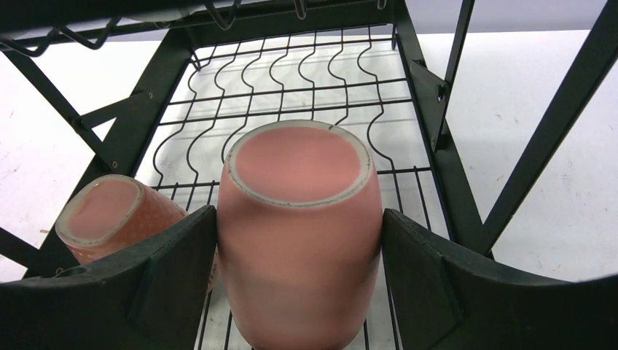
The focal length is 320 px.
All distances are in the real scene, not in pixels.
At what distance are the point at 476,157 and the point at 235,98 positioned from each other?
0.898 feet

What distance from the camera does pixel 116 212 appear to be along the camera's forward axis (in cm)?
16.1

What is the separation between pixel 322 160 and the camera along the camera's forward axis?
116 millimetres

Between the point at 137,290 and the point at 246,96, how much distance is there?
338mm

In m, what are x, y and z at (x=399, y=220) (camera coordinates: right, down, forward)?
(0.036, 0.018, 0.123)

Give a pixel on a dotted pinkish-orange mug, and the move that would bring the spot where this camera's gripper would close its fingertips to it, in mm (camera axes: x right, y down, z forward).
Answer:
[102, 211], offset (-103, 1, 13)

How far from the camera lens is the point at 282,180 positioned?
4.37 inches

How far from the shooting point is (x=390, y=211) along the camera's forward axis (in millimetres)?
135

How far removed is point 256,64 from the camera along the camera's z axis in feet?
1.390

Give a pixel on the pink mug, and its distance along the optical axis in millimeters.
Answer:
(299, 219), 103 millimeters

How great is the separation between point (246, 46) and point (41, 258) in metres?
0.356

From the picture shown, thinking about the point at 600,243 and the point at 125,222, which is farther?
the point at 600,243

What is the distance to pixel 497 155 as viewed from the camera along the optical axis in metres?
0.292

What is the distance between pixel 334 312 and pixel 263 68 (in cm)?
36.0

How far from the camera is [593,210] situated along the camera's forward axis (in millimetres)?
246

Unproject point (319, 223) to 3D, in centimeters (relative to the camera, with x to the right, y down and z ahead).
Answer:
(0.4, 1.6, 10.4)

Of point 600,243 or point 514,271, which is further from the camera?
point 600,243

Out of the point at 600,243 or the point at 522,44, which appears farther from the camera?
the point at 522,44

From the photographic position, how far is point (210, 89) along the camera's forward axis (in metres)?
0.399
